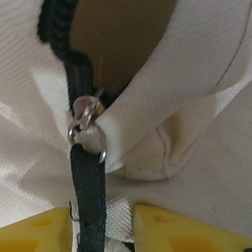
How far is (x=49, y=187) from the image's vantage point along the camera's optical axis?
3.96 inches

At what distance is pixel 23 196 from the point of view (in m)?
0.104

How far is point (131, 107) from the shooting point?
7.3cm

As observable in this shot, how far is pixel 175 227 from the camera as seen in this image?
0.253 feet

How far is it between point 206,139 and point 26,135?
2.44 inches

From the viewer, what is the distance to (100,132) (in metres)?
0.075

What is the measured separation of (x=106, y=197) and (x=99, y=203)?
1.0 centimetres

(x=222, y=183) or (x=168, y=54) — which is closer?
(x=168, y=54)

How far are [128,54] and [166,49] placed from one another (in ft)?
0.084

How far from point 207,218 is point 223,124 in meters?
0.031

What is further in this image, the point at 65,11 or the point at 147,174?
the point at 147,174

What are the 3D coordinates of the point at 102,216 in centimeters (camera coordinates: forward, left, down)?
(8.8, 0.7, 2.7)

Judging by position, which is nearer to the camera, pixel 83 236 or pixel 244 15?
pixel 244 15

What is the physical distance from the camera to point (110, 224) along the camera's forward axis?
97 mm

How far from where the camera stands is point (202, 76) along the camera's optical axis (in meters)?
0.070

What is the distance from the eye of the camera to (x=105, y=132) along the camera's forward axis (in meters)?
0.076

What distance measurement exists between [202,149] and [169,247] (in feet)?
0.126

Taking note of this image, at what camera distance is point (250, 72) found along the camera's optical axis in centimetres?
7.3

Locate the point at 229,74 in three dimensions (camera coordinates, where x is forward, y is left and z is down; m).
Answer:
(0.071, -0.025, -0.013)

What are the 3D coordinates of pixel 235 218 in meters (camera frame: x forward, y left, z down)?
(0.097, -0.035, 0.030)

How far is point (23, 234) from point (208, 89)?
2.32 inches
